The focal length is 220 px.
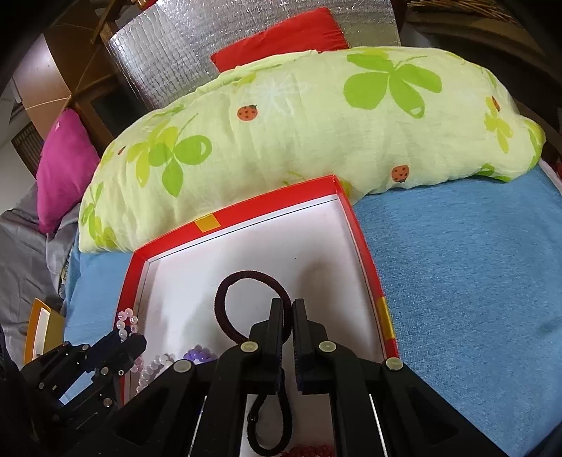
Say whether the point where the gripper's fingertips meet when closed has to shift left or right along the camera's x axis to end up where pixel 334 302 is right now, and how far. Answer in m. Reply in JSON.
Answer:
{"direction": "right", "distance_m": 0.034}

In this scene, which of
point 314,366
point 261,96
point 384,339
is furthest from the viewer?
point 261,96

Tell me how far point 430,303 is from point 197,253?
0.713 ft

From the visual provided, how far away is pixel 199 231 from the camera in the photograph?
21.9 cm

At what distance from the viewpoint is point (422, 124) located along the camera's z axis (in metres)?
0.127

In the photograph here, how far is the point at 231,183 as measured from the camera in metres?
0.189

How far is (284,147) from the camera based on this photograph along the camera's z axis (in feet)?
0.542

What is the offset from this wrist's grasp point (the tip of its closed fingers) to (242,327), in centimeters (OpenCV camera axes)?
(-3.3, 2.7, 2.9)

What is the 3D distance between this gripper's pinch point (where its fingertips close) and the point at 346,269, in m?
0.055

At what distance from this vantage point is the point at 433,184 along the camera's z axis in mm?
164

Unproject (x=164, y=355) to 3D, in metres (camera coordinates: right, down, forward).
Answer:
(-0.112, 0.101, 0.161)

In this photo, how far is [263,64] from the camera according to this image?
0.364 m

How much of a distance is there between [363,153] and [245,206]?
0.379ft

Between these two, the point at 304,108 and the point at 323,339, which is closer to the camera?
the point at 323,339

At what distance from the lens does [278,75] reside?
6.22 inches

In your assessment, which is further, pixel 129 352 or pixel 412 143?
pixel 412 143

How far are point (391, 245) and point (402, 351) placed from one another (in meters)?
0.081

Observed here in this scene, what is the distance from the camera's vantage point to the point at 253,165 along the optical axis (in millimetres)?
177

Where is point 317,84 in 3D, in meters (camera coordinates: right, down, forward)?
(0.027, -0.135, 0.141)

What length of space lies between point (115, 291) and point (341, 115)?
364 mm

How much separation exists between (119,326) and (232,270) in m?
0.112

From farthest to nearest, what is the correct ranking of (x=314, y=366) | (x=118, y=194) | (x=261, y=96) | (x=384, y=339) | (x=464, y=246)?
(x=118, y=194) → (x=261, y=96) → (x=464, y=246) → (x=384, y=339) → (x=314, y=366)

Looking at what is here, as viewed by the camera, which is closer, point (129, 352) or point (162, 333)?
point (129, 352)

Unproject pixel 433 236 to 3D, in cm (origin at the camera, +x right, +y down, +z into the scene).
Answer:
(12.3, -0.9, 14.7)

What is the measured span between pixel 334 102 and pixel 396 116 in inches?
2.00

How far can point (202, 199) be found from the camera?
0.667 ft

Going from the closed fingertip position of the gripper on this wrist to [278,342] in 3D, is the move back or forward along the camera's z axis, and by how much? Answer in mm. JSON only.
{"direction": "back", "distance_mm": 47}
